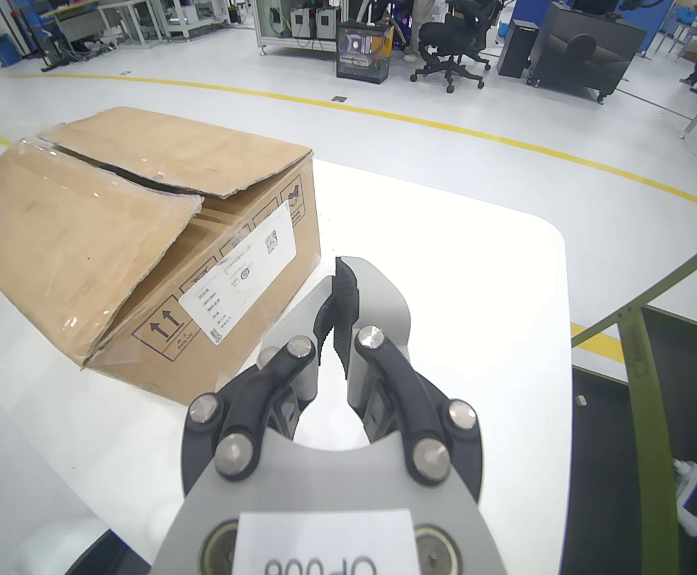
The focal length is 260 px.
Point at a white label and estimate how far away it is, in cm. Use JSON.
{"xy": [216, 302], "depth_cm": 20.9}
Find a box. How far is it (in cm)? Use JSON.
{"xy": [139, 212], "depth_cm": 17.9}
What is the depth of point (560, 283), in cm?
35.0
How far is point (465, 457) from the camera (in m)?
0.06
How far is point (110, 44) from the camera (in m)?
3.53
